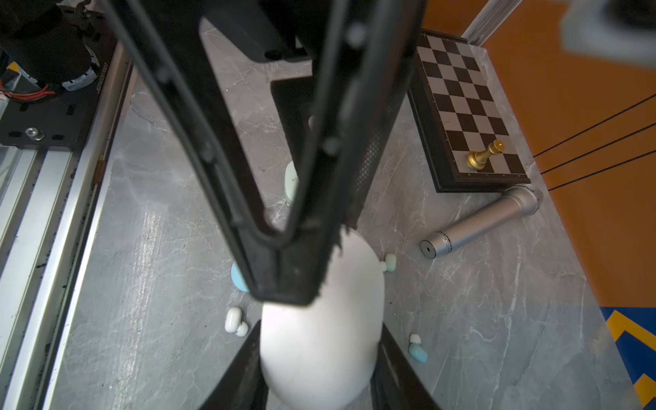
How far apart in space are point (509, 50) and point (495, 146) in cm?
40.2

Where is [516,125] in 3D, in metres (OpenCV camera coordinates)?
(0.423, -0.146, 0.495)

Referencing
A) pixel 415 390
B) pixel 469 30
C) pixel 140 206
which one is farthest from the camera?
pixel 469 30

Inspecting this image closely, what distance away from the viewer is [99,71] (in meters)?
0.286

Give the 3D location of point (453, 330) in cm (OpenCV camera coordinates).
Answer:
(17.1, 15.9, 29.4)

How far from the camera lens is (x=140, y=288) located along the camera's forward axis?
225 mm

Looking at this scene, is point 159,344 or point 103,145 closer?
point 159,344

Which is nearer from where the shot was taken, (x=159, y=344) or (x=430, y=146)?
(x=159, y=344)

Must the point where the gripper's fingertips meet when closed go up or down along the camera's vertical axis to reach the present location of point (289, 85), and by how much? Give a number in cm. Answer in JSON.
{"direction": "up", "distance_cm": 10.1}

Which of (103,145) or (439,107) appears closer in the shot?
(103,145)

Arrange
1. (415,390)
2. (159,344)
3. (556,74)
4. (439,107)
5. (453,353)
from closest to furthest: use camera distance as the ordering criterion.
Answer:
(415,390), (159,344), (453,353), (439,107), (556,74)

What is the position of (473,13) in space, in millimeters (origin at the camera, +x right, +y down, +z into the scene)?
(383, -431, 573)

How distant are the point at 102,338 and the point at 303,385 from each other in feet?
0.783

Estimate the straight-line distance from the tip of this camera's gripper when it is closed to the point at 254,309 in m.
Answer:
0.176

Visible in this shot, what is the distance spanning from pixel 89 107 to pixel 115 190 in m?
0.105

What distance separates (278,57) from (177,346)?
0.823 ft

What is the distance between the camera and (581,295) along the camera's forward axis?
1.221 ft

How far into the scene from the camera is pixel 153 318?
219mm

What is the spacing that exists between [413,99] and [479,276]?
0.298m

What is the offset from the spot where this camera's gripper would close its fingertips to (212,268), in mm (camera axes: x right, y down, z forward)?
(-115, 20, 153)

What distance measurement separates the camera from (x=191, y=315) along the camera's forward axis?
228 mm

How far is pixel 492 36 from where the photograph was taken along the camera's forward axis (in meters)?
0.580

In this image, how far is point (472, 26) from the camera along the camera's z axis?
595 mm

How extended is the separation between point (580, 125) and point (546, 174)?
95mm

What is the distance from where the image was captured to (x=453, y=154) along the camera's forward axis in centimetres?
35.3

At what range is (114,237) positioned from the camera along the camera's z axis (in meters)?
0.234

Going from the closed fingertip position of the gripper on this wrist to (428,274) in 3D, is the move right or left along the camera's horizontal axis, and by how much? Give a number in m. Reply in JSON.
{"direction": "right", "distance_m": 0.148}
